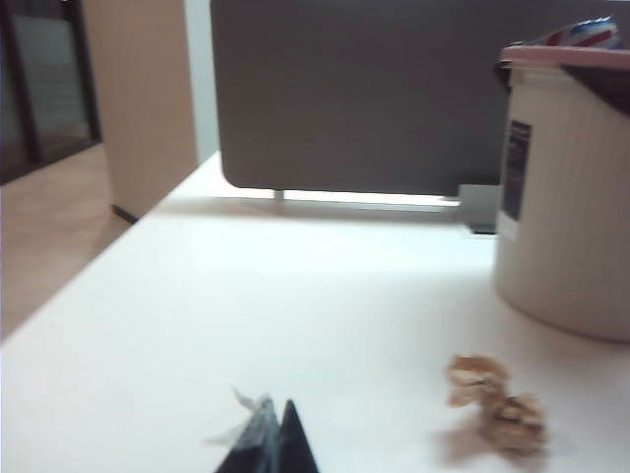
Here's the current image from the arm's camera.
Q1. Please find the distance between the trash can at 566,197 and the gripper's fingertips.
(A) 99 millimeters (B) 392 millimeters (C) 782 millimeters (D) 197 millimeters
A1. (B) 392 millimeters

Q2. Would a 80 millimeters advance of the TCP along its approach vector fall short of the trash ball at 498,403?
(A) Yes (B) No
A2. (A) Yes

Q3. How much left-right adjustment before the fingers are lined up with the trash ball at 498,403?
(A) left: 131 millimeters (B) right: 131 millimeters
A3. (B) right: 131 millimeters

